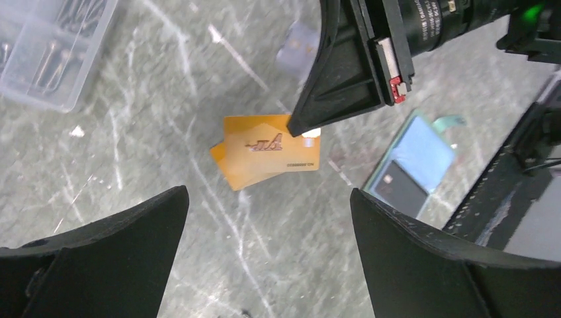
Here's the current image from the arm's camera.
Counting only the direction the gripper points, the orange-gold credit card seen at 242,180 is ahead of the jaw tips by 11.3 cm.
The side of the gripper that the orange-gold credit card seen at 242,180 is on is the left.
